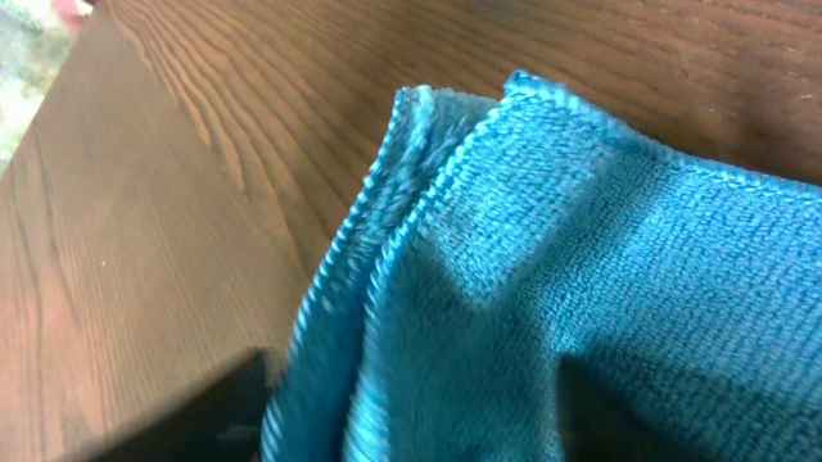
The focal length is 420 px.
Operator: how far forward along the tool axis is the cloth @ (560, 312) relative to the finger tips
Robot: Approx. 0.9 inches.
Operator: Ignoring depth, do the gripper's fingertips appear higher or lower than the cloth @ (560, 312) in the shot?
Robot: Lower.
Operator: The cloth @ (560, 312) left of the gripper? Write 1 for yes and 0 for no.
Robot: 0
